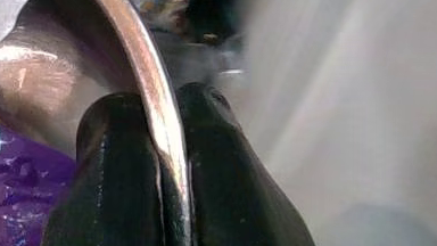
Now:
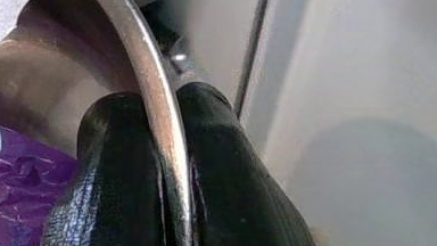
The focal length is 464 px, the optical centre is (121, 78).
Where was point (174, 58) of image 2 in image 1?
[221, 56]
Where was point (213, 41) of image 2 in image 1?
[264, 45]
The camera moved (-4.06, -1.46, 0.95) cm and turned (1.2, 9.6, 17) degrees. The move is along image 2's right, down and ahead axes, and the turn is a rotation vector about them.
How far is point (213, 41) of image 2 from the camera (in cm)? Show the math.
In image 1: (264, 45)
Lens distortion: small
Without the rotation = (264, 45) rotated by (-1.2, -9.6, -17) degrees = (170, 28)
Disparity in x = 170 - 213 = -43 px
Pixels from centre = 170 - 121 = 49 px
Depth = (focal length · move right - pixels from centre · move ahead) / disparity = (464 · (-4.06) - 49 · 0.95) / (-43) = (-1883.84 - 46.55) / (-43) = -1930.39 / (-43) = 44.9 cm
